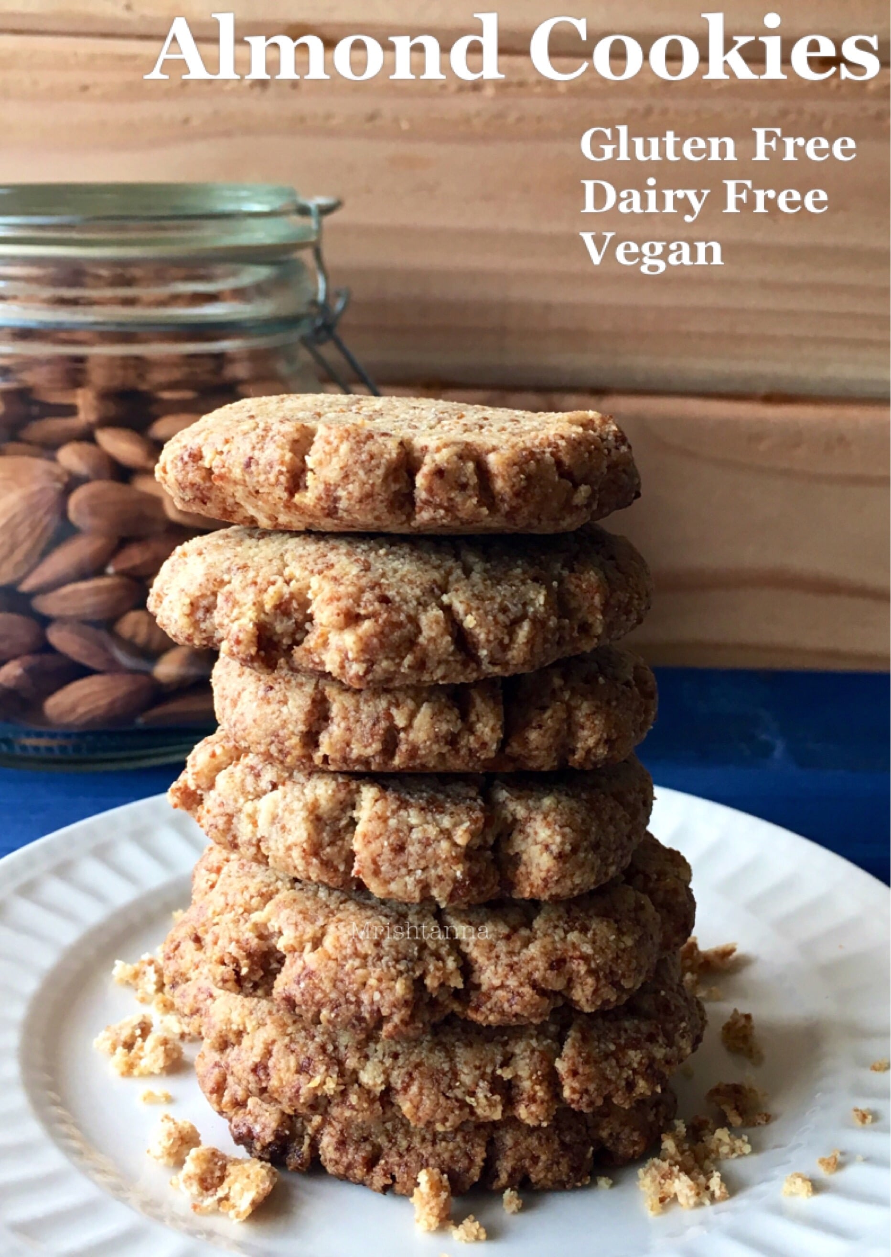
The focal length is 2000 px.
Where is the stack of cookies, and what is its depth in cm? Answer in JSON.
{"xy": [421, 792], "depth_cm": 25.9}
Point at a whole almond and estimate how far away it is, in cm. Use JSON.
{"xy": [100, 700], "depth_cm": 37.3}
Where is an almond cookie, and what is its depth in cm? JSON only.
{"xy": [416, 948], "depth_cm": 26.0}
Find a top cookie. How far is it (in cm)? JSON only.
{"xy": [399, 465], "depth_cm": 24.3}
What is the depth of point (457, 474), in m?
0.24
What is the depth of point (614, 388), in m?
0.47
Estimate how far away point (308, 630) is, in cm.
25.0
